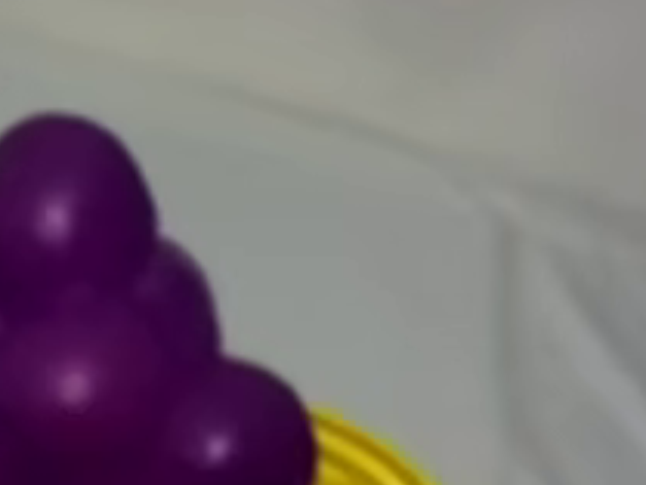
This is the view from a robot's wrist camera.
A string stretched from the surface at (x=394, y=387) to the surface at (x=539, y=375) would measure 0.068 m.
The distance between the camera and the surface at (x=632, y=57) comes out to 0.490 m.
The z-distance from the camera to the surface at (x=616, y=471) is 0.484 m.
